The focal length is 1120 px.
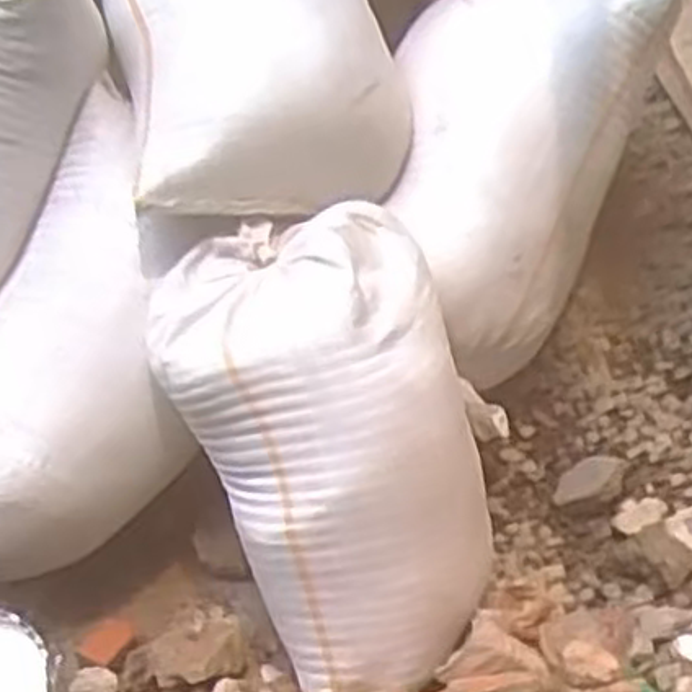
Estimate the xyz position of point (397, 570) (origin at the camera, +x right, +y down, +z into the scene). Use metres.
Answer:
(0.051, 0.221, 1.090)

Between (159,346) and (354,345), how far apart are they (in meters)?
0.21

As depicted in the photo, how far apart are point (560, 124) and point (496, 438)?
37.9cm

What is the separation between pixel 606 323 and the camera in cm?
149.8

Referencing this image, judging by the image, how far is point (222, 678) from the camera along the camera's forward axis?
1.23 meters

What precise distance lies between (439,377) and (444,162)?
0.29 metres

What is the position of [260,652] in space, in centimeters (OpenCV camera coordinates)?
(-9.9, 35.3, 126.9)

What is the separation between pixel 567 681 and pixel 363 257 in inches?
18.51

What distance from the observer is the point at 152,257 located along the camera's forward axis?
1189 mm

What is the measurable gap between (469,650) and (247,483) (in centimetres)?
27.1

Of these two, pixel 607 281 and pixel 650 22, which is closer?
pixel 650 22

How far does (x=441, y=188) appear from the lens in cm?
125.8

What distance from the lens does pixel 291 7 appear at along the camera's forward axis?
1.28 meters

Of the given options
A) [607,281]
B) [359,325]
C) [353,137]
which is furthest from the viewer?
[607,281]

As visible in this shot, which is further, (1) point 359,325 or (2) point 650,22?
(2) point 650,22

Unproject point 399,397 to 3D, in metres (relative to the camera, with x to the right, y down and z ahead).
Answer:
(0.051, 0.050, 1.073)

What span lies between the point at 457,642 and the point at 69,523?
431 mm

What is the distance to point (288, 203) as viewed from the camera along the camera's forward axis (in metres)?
1.23

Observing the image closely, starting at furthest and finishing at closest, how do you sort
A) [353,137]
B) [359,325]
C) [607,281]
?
[607,281] → [353,137] → [359,325]

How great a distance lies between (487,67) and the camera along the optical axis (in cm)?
129.8

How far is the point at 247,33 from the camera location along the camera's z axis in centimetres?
128.8

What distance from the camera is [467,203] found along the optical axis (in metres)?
1.26
